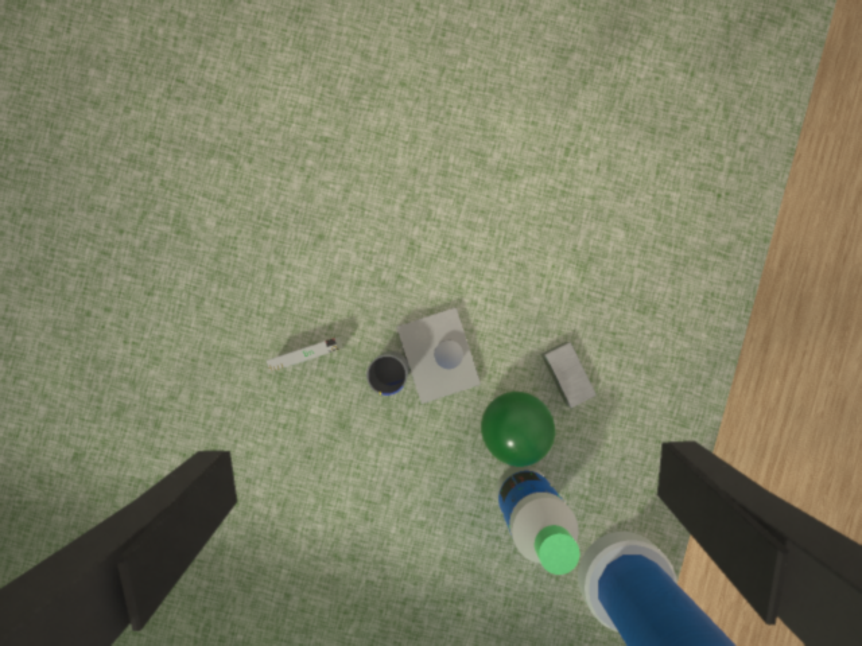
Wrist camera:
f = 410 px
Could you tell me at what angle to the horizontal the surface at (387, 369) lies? 0 degrees.
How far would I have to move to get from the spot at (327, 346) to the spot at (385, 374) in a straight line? 6.4 centimetres.
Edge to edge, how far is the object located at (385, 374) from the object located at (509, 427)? 7.7 centimetres.
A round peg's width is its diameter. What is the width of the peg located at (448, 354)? 2.7 centimetres.
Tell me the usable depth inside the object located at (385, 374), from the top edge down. 4.7 centimetres.
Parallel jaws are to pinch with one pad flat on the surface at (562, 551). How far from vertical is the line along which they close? 0 degrees.
